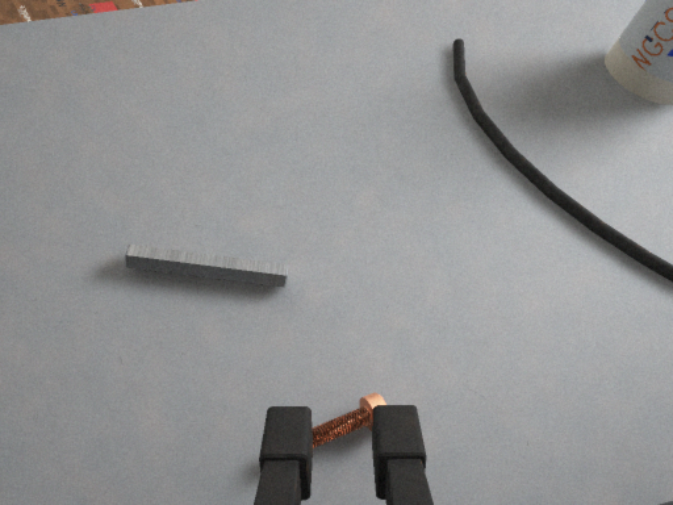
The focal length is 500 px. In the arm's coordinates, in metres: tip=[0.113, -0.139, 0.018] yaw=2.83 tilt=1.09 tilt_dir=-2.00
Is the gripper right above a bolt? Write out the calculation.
Bolt: at (347, 421)
Spot straight below the gripper: (316, 460)
Offset right in the picture ≈ 0.007 m
Offset up in the picture ≈ 0.010 m
Picture right, in the arm's axes = (cos(yaw), sin(yaw)) = (cos(2.83), sin(2.83)) = (-0.952, 0.307)
Picture up, in the arm's axes = (-sin(yaw), cos(yaw)) = (-0.307, -0.952)
Move = offset right × picture right + offset up × picture up = 0.007 × (-0.952, 0.307) + 0.010 × (-0.307, -0.952) = (-0.010, -0.007) m
Target = tip + move = (0.113, -0.139) + (-0.010, -0.007) = (0.103, -0.146) m
Length of the move = √((-0.010)² + (-0.007)²) = 0.012 m
Lined up (within 0.02 m)? 0.012 < 0.02, so yes
